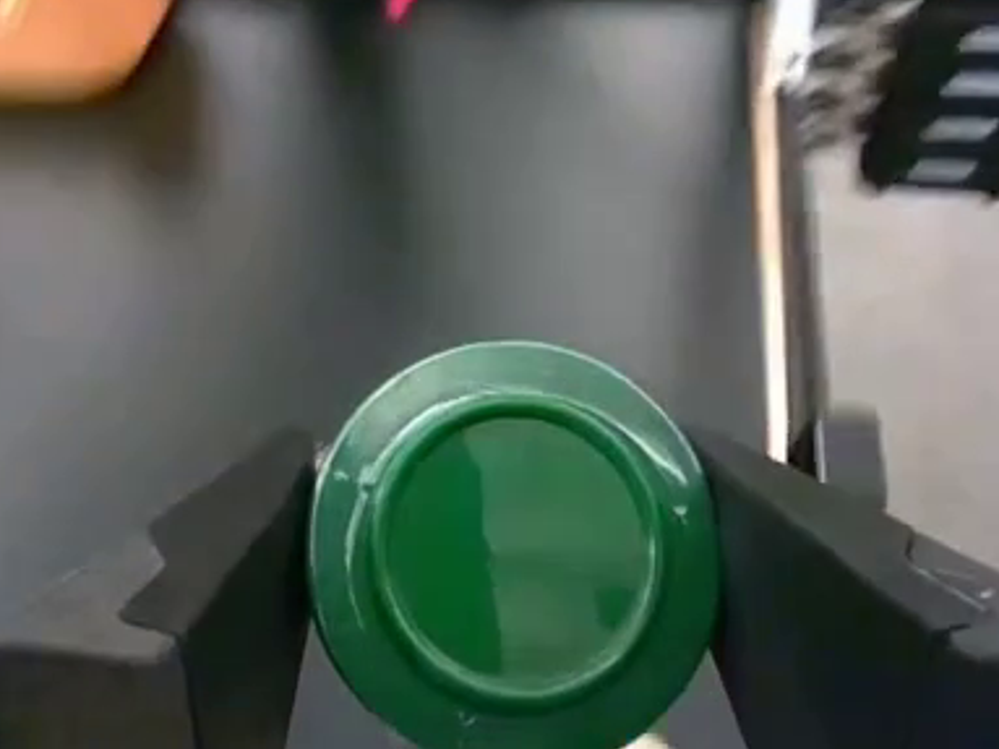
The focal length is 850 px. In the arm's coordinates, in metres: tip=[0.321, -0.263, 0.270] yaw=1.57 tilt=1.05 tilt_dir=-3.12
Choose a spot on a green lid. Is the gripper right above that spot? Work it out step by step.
Green lid: at (509, 541)
Spot straight below the gripper: (502, 461)
Gap right in the picture ≈ -0.001 m
Gap up in the picture ≈ -0.017 m
Picture right, in the arm's axes = (cos(yaw), sin(yaw)) = (cos(1.57), sin(1.57)) = (0.001, 1.000)
Picture up, in the arm's axes = (-sin(yaw), cos(yaw)) = (-1.000, 0.001)
Move = gap right * picture right + gap up * picture up = -0.001 * (0.001, 1.000) + (-0.017) * (-1.000, 0.001) = (0.017, -0.001) m
New position = tip + move = (0.321, -0.263) + (0.017, -0.001) = (0.338, -0.264) m
Length of the move = sqrt(0.017^2 + (-0.001)^2) = 0.017 m
Lined up (within 0.02 m)? 0.017 < 0.02, so yes
